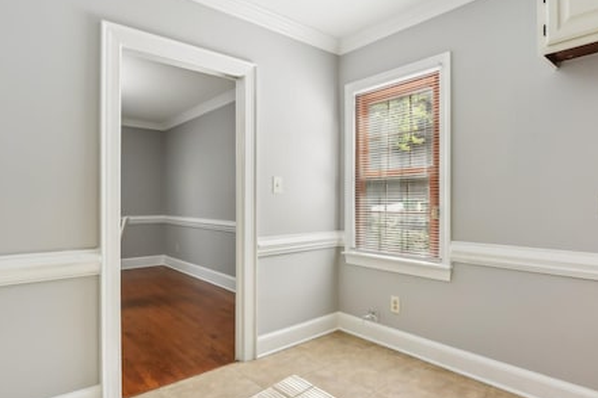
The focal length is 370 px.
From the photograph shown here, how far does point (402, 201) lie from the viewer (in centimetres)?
277

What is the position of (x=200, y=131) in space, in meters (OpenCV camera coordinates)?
(-1.44, -0.99, 5.70)

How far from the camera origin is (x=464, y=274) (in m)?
2.35

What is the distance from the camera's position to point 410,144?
8.95 feet

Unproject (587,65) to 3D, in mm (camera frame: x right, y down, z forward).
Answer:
(1506, -695, 1806)

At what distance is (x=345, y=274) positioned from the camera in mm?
3212

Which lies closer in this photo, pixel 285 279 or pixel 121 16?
pixel 121 16

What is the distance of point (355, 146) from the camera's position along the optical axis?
3148mm

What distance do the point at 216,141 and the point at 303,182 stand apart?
102 inches

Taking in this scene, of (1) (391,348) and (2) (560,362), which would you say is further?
(1) (391,348)

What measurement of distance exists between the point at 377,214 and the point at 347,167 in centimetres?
50

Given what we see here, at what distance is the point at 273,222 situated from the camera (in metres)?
2.86

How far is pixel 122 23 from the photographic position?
7.37ft

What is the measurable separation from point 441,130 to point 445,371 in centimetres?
163

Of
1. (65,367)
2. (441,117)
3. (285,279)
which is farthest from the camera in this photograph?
(285,279)

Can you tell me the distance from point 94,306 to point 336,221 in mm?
1895

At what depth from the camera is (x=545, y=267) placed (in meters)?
1.95

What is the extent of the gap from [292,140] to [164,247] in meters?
4.70

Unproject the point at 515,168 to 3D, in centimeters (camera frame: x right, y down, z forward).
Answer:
(130, -18, 210)

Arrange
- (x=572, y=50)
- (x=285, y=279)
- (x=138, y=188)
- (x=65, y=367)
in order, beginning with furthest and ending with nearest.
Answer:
1. (x=138, y=188)
2. (x=285, y=279)
3. (x=65, y=367)
4. (x=572, y=50)

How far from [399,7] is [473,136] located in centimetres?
112

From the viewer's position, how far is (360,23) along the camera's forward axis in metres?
2.94

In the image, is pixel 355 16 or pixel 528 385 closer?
pixel 528 385
